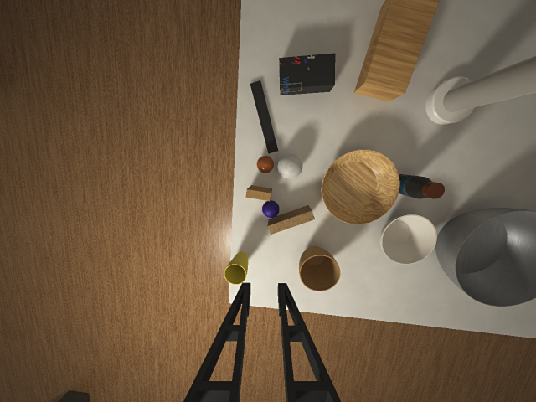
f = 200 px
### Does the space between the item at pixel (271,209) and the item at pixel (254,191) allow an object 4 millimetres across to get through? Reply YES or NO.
YES

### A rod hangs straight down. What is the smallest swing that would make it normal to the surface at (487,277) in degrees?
64

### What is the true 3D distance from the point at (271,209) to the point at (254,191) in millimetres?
65

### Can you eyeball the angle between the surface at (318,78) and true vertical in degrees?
90

